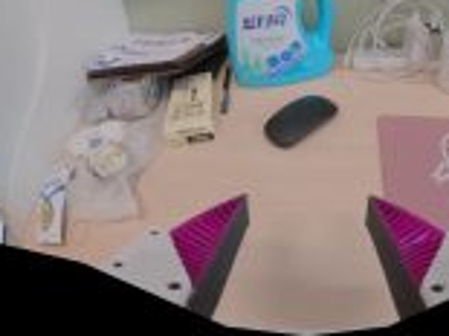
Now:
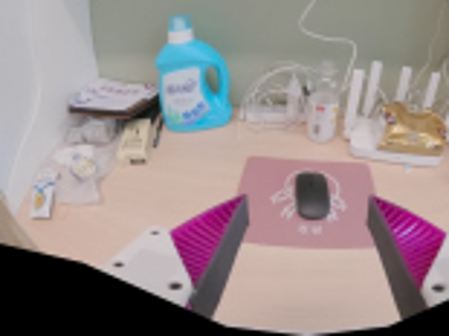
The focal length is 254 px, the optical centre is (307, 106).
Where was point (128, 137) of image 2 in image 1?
[180, 102]
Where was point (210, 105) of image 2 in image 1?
[307, 46]
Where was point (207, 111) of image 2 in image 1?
[303, 55]
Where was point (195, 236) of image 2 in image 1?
on the gripper
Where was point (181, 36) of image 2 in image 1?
out of view
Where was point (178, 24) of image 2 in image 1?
out of view
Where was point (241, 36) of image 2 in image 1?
out of view
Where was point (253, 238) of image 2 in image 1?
hidden
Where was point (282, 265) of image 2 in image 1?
out of view
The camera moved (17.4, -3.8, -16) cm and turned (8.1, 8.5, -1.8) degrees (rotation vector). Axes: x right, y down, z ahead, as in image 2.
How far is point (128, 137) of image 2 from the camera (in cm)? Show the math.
Match in image 1: (180, 102)
Lens distortion: too large to triangulate
Depth ≈ 48.1 cm
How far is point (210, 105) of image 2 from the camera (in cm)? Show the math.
Match in image 1: (307, 46)
Lens distortion: too large to triangulate
Depth ≈ 57.4 cm
